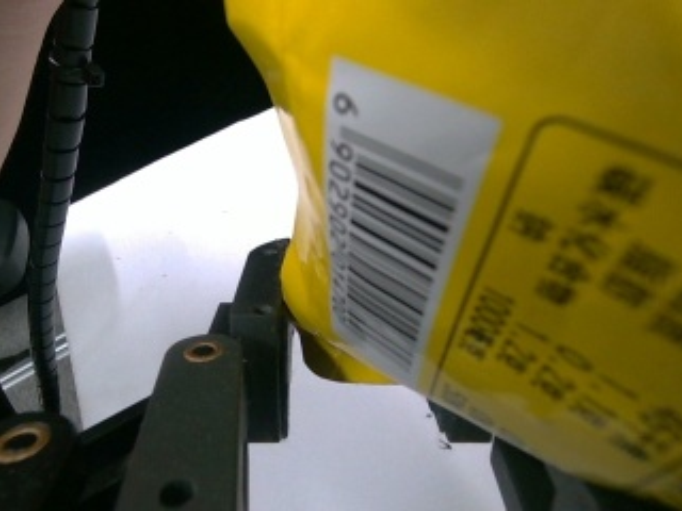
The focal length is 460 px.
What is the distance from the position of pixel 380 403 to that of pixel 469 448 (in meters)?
0.040

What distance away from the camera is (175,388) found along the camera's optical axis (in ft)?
0.221

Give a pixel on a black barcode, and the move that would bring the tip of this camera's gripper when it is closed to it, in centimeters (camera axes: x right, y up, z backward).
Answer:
[401,228], offset (0.5, 1.2, 5.8)

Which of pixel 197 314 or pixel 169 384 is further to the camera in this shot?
pixel 197 314

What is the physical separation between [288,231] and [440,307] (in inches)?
9.34

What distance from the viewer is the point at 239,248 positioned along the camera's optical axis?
0.944ft

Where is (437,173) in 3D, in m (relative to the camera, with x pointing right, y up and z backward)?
(0.010, 0.008, -0.047)

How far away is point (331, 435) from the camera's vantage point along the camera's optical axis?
0.651 feet

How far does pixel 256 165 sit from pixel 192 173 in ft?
0.173

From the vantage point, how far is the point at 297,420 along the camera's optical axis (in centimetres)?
20.6

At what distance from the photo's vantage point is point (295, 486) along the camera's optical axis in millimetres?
187

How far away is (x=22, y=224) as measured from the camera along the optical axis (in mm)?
256

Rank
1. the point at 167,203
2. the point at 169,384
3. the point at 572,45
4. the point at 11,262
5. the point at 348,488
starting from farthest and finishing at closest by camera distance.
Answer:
the point at 167,203 → the point at 11,262 → the point at 348,488 → the point at 169,384 → the point at 572,45

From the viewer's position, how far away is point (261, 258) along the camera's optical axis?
0.110 metres

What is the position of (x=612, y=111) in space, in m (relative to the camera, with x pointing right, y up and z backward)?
(0.021, 0.011, -0.037)

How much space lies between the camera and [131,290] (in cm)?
28.0

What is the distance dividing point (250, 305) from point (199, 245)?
22.0 centimetres

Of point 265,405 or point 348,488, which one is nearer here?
point 265,405
